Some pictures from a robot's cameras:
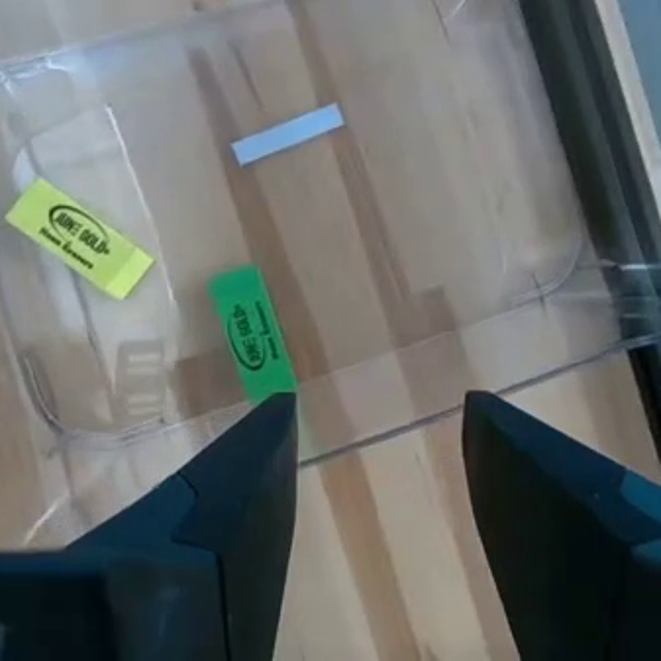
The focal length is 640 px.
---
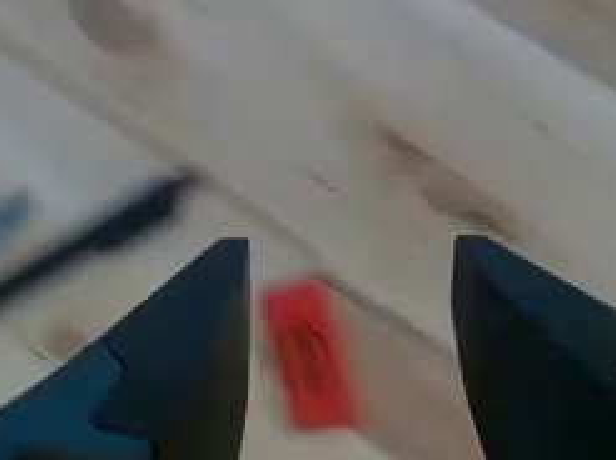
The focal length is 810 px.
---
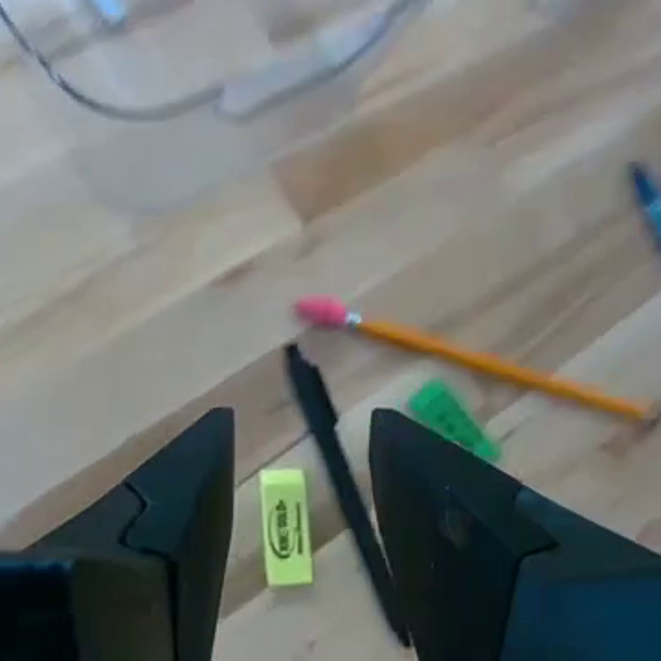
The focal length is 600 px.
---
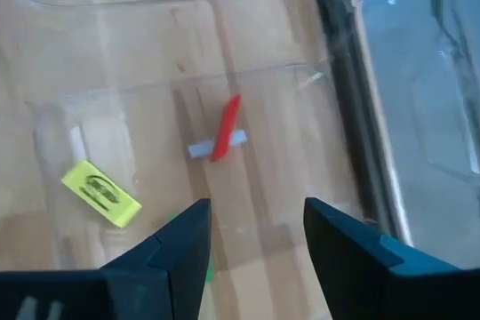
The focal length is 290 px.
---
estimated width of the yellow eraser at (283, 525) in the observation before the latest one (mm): 21
